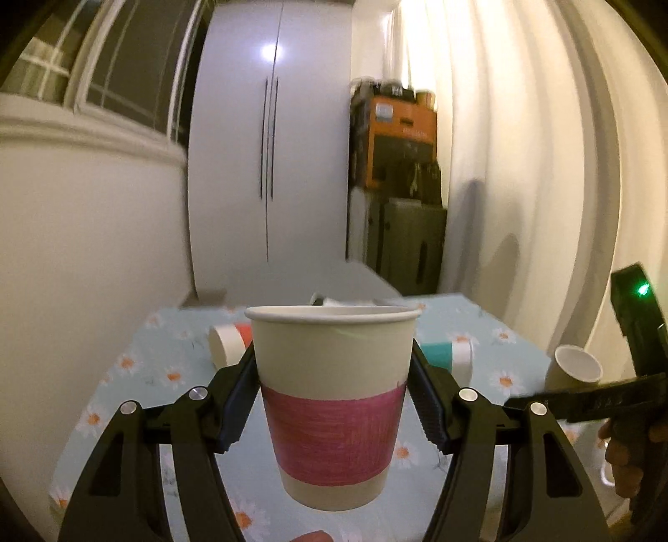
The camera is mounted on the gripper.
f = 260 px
The scene depth at pixel (199, 144) is 1.2 m.
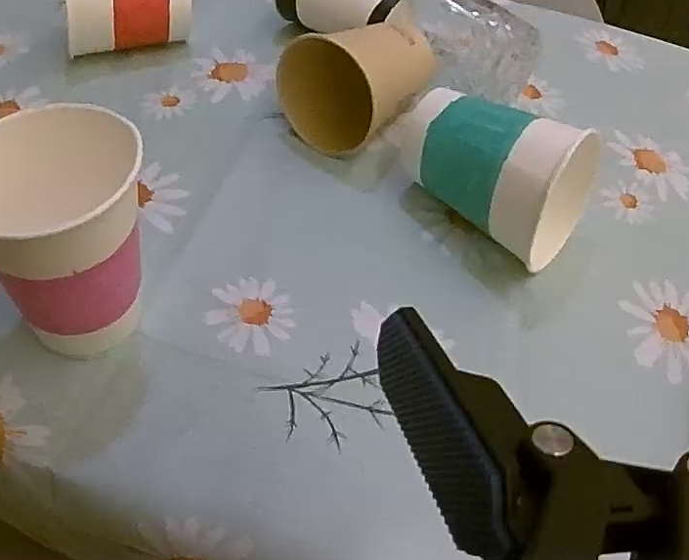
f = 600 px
The scene depth at pixel (519, 157) is 0.3 m.
